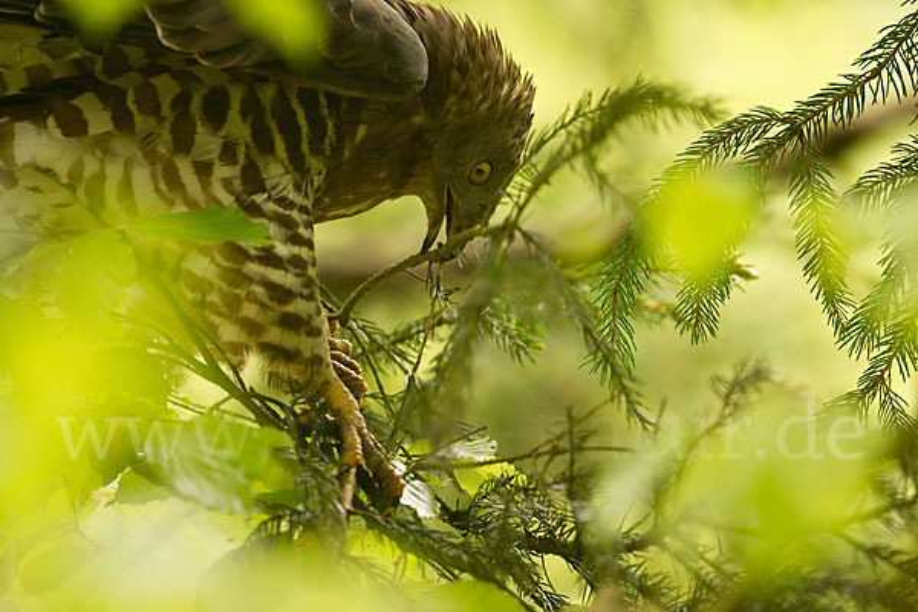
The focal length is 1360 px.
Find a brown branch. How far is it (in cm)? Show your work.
Position in the image: (409, 265)
Edges: (329, 317), (502, 225)
Size in the image = √((502 − 329)² + (317 − 225)²) = 196 px
Physical size ≈ 9.9 cm
Distance from the camera = focal length × physical size ÷ size in the image = 1360 × 9.9 ÷ 196 = 68.7 cm
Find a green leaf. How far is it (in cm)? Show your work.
Position in the image: (214, 461)
Edges: (136, 444), (288, 473)
Size in the image = √((288 − 136)² + (473 − 444)²) = 155 px
Physical size ≈ 6.7 cm
Distance from the camera = focal length × physical size ÷ size in the image = 1360 × 6.7 ÷ 155 = 58.8 cm
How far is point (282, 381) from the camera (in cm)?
88.2
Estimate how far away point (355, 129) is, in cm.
95.8
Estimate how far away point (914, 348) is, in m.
0.69
